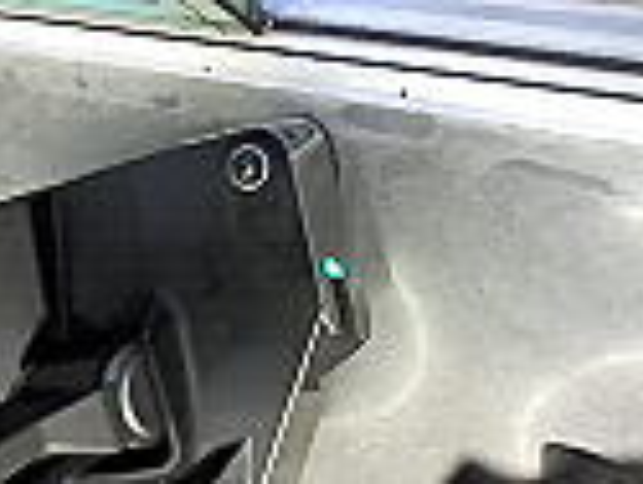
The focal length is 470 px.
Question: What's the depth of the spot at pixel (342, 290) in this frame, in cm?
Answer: 57.7 cm

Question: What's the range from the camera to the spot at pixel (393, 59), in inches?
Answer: 31.2 in

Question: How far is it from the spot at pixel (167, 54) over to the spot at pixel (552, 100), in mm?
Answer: 707 mm

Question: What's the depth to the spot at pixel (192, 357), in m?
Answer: 0.573 m

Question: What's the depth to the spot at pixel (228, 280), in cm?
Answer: 56.7 cm

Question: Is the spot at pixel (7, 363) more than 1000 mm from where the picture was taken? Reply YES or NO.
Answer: NO

